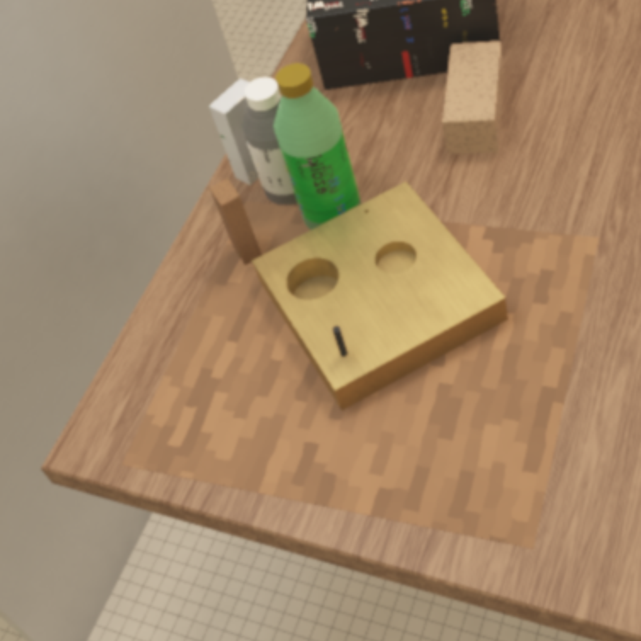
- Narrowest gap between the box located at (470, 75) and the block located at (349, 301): 7.0 cm
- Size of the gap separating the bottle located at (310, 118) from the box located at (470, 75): 9.8 cm
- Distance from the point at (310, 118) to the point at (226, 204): 10.8 cm
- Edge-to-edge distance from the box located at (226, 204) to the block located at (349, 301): 2.6 cm
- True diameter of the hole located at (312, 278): 4.8 cm
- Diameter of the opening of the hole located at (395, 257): 3.7 cm
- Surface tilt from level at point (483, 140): 90 deg
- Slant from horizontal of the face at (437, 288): 0 deg
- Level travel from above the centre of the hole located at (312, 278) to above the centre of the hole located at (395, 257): 7.5 cm
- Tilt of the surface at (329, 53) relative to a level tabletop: 90 deg
